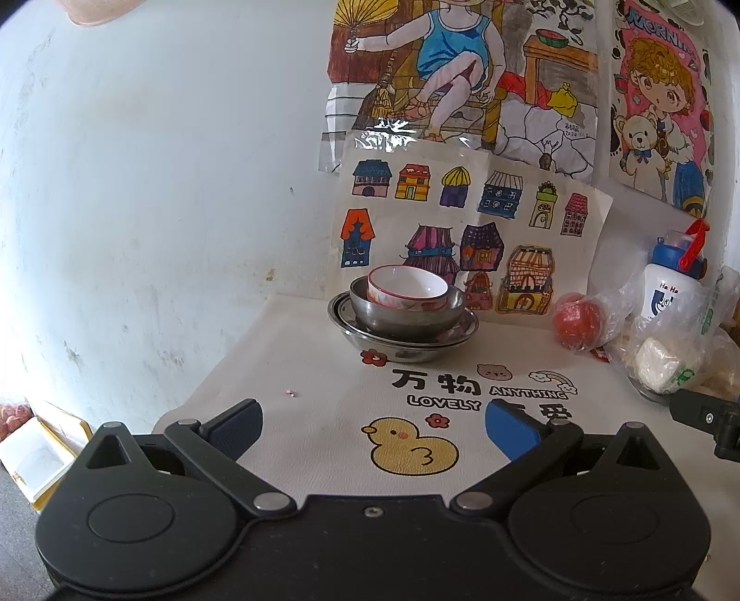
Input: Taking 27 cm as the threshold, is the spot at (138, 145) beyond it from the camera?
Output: yes
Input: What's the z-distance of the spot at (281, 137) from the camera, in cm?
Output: 40.0
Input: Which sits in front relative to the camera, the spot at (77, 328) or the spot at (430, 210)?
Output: spot at (430, 210)
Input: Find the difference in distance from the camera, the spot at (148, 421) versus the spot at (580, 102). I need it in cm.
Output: 27.4
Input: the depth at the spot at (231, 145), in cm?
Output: 40.6
